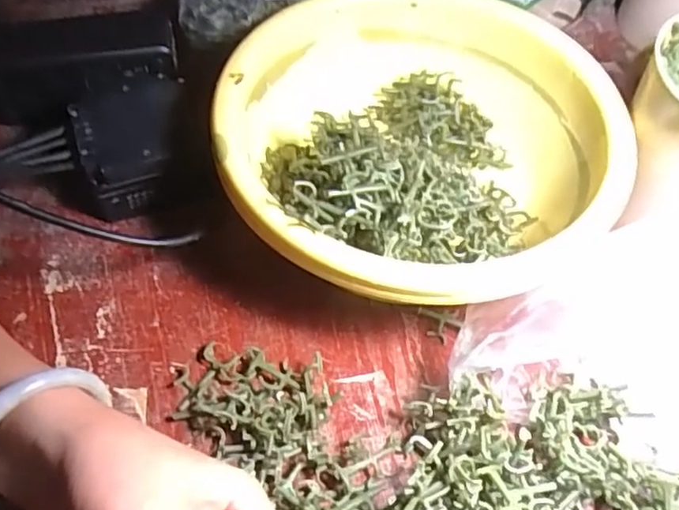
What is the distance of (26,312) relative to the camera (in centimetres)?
35.9

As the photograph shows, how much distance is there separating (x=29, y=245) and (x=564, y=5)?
0.468 meters

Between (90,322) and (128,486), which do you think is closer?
(128,486)

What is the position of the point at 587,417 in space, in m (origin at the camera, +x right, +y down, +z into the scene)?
(0.128, 0.084, 0.318)

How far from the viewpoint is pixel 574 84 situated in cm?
38.2

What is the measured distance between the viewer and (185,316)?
36.1 cm

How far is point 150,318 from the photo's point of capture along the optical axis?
358mm

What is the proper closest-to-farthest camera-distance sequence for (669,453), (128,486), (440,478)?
(128,486), (440,478), (669,453)

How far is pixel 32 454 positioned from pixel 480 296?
0.210 m

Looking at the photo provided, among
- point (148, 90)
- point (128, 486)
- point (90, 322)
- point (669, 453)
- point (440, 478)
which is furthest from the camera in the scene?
point (148, 90)

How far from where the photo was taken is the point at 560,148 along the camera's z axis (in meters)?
0.404

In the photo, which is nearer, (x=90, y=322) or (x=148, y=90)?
(x=90, y=322)

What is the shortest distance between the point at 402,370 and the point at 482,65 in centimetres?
21.6

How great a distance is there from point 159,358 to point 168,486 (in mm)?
129

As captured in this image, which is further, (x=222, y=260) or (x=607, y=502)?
(x=222, y=260)

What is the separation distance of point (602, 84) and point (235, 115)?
219 millimetres

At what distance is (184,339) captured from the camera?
0.351m

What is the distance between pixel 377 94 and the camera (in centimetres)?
44.2

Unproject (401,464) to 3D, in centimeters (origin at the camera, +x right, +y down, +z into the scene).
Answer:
(3.2, 11.0, 31.7)

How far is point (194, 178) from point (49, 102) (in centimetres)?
13.1

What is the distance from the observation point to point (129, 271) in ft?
1.237

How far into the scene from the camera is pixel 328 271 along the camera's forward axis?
11.62 inches

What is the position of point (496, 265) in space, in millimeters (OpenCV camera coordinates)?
(75, 5, 296)
